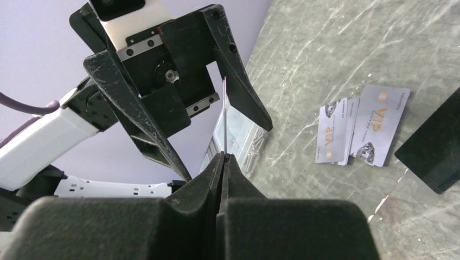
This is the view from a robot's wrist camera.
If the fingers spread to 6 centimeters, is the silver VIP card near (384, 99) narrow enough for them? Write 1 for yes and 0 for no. 1
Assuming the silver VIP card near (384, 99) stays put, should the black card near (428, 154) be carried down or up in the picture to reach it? up
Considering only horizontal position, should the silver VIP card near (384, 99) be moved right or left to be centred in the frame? left
